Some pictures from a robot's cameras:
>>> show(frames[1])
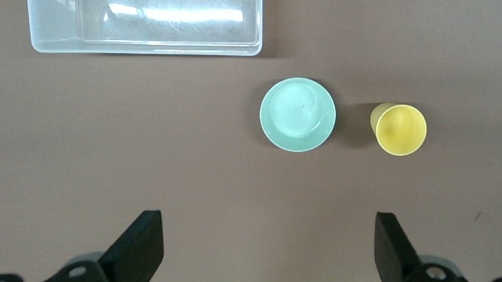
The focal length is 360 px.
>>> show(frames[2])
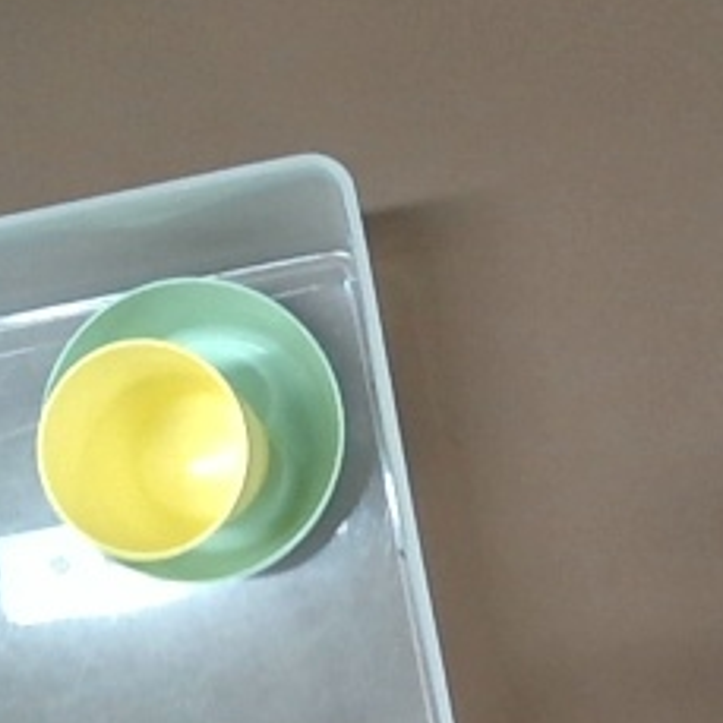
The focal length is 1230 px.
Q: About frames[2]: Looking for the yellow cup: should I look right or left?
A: Left.
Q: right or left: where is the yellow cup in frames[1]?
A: Right.
